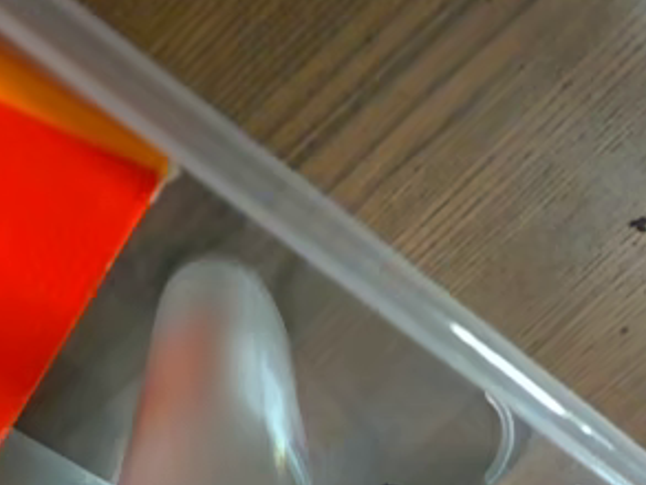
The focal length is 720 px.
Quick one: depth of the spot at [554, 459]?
21 centimeters
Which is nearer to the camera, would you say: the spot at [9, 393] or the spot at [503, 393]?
the spot at [9, 393]
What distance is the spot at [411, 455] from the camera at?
21 centimeters
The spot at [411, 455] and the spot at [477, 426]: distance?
2 centimeters
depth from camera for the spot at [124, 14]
16 centimeters
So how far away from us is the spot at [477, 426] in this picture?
21 centimeters
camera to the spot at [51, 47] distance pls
16 centimeters
